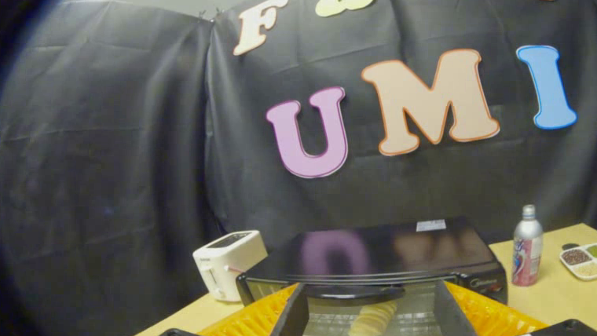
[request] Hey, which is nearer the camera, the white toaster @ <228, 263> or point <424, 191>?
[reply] The white toaster @ <228, 263>
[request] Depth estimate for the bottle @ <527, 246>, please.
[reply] 12.4 inches
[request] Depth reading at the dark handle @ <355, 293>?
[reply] 8.9 inches
